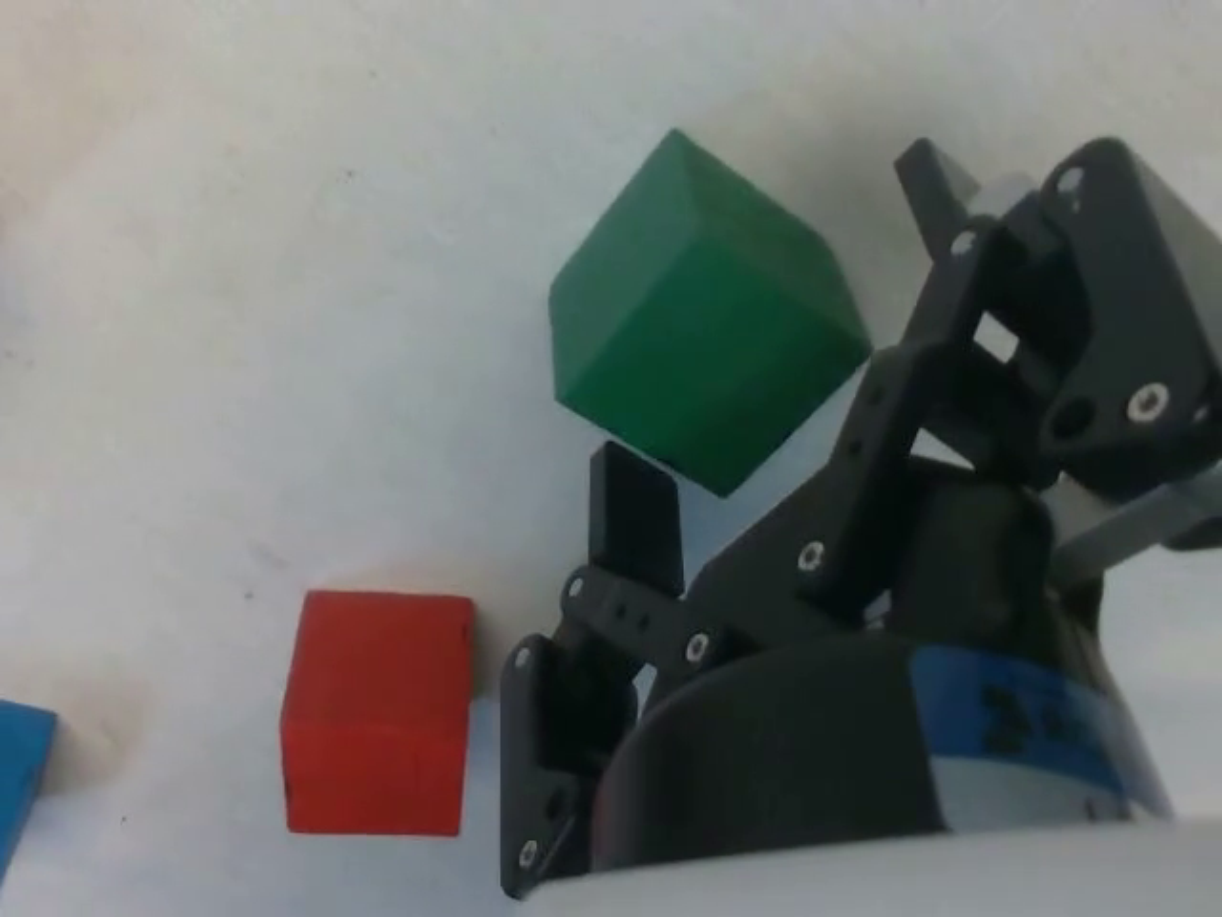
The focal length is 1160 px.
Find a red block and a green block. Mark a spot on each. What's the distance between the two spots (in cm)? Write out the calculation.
Red block: at (379, 677), depth ≈ 31.8 cm
Green block: at (707, 325), depth ≈ 23.3 cm
Gap across the image ≈ 11.9 cm
Depth gap = 31.8 - 23.3 = 8.5 cm
Distance = √(gap across the image² + depth gap²) = √(11.9² + 8.5²) = 14.6 cm
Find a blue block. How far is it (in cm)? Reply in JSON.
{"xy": [27, 726], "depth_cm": 36.0}
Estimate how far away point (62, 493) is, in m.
0.312
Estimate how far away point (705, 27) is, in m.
0.245
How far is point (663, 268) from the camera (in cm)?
22.6
